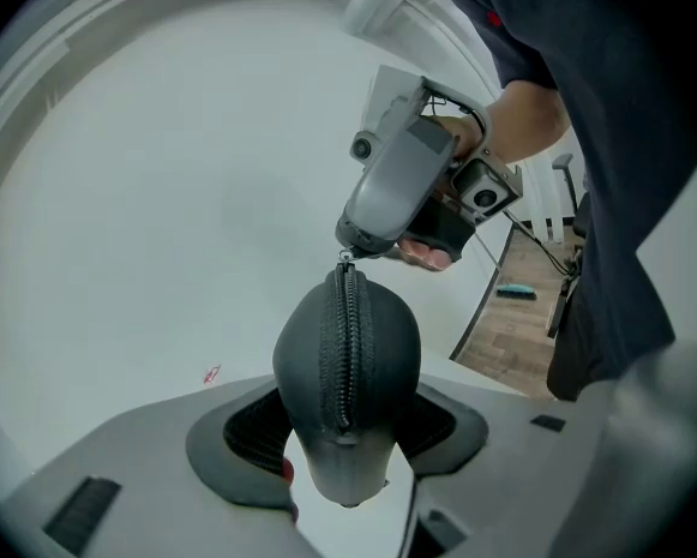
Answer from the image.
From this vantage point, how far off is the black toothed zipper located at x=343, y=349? 6.8cm
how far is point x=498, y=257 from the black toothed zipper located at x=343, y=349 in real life 148.2cm
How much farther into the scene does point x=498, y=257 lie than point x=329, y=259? 46.9cm
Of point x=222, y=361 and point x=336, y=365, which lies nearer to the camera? Point x=336, y=365
